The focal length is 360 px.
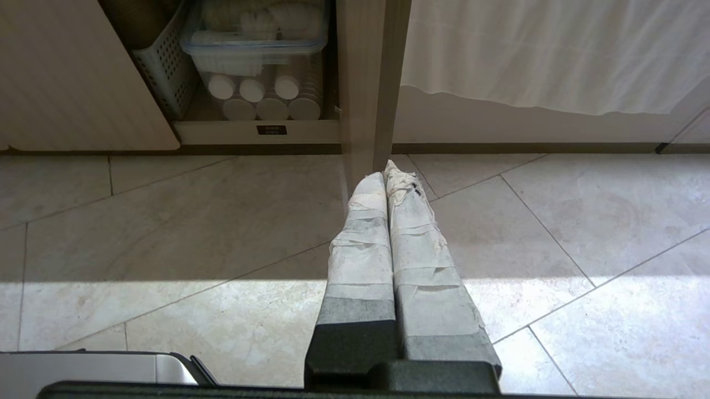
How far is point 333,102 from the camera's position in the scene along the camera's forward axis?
0.880m

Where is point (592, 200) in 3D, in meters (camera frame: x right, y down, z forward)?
(0.597, -0.008, 0.895)

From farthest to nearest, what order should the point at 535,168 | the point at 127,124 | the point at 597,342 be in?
the point at 535,168 > the point at 127,124 > the point at 597,342

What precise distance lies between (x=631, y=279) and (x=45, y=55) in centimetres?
129.4

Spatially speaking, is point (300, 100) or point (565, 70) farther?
point (300, 100)

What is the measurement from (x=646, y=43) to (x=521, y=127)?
0.924ft

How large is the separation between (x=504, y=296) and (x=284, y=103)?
669 mm

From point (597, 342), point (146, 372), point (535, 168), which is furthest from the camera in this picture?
point (535, 168)

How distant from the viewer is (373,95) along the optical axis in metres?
0.288

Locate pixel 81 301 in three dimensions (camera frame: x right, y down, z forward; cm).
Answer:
(-57.3, 20.5, 73.5)

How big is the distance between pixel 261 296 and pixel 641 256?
2.811 ft

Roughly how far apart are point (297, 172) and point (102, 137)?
0.482 m

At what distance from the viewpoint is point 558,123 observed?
0.877 m

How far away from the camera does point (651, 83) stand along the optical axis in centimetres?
75.7

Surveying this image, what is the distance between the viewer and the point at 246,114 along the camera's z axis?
894mm

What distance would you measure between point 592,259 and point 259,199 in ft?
2.598

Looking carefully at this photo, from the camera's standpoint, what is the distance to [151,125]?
83.8 cm

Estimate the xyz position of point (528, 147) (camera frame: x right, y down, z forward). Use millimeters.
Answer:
(463, -150, 958)

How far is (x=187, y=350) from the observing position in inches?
26.79

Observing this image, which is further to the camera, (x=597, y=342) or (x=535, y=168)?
(x=535, y=168)

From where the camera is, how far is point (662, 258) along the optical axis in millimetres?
808

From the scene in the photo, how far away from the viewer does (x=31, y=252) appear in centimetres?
80.0
